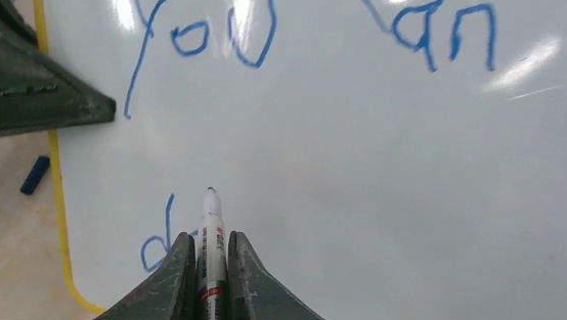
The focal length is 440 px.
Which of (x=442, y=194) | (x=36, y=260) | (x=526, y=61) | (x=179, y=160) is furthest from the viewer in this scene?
(x=36, y=260)

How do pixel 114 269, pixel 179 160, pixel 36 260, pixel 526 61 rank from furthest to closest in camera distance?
1. pixel 36 260
2. pixel 114 269
3. pixel 179 160
4. pixel 526 61

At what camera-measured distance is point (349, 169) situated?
0.242 meters

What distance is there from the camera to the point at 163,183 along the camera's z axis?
263 mm

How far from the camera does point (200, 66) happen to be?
24.1 cm

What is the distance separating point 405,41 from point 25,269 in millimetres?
342

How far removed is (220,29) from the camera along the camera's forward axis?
0.767 feet

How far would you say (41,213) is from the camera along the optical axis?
384mm

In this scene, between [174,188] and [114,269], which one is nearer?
[174,188]

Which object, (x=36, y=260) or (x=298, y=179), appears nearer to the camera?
(x=298, y=179)

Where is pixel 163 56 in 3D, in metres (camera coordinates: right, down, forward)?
(-0.067, -0.057, 0.242)

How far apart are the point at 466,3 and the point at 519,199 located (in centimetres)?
9.8

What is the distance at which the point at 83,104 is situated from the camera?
0.246m

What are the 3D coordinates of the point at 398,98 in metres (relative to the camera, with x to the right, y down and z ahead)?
(0.056, -0.030, 0.229)

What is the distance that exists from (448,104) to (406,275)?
9.5 cm

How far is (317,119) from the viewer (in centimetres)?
23.8

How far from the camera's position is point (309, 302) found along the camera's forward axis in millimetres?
267

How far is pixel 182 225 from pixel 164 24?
0.119 meters

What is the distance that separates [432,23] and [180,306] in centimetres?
18.5

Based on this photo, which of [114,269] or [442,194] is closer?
[442,194]

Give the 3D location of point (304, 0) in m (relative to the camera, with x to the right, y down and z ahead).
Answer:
(0.009, -0.078, 0.223)

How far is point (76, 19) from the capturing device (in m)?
0.244

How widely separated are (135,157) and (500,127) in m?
0.197
